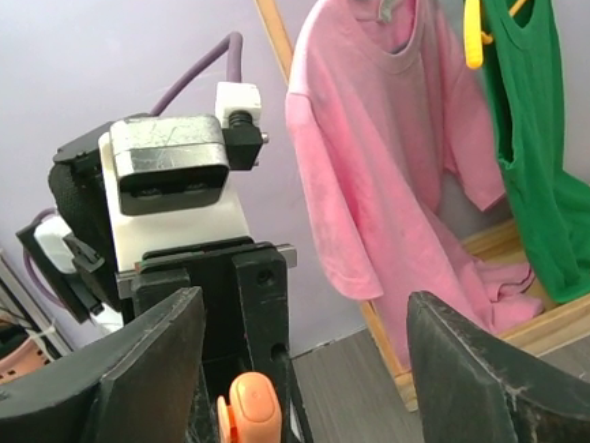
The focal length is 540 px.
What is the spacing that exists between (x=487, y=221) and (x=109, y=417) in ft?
2.768

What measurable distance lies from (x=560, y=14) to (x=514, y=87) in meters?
0.318

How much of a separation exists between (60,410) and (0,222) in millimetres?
764

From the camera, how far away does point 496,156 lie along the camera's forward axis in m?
0.547

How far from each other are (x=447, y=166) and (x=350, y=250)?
35.7 cm

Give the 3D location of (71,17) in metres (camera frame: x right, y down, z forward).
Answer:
(-0.265, -0.243, 0.648)

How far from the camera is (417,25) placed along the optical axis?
0.640 m

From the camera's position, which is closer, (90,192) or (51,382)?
(51,382)

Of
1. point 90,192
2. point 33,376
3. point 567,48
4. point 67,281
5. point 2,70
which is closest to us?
point 33,376

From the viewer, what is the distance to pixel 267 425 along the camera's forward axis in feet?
0.533

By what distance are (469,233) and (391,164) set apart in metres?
0.361

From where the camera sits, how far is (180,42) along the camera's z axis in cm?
67.9

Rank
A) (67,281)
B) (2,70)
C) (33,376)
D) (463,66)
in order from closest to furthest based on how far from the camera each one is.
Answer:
(33,376), (67,281), (2,70), (463,66)

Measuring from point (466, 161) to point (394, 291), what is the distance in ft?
0.920

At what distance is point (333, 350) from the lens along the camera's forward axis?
0.823 metres

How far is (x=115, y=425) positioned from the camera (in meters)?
0.084

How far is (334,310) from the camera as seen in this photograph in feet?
2.886

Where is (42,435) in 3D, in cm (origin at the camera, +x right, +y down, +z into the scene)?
(-2.9, 2.5, 6.2)

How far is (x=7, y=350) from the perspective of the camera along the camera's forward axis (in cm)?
89.7

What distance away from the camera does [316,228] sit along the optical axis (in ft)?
1.670

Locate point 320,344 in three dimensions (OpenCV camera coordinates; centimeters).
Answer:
(4.2, 19.8, 85.7)

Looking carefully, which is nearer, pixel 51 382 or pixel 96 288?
pixel 51 382
